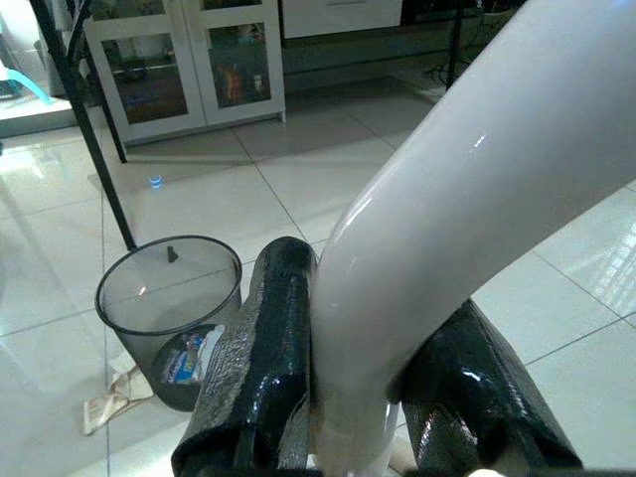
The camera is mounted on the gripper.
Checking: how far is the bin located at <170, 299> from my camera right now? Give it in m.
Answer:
Around 0.823 m.
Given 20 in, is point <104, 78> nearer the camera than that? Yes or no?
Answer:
no
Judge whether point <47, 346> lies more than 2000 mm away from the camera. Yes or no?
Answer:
no
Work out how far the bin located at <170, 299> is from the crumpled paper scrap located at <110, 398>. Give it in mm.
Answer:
approx 207 mm
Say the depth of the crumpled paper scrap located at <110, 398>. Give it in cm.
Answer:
Approximately 75.1 cm.
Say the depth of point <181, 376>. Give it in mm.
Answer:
Approximately 689 mm.
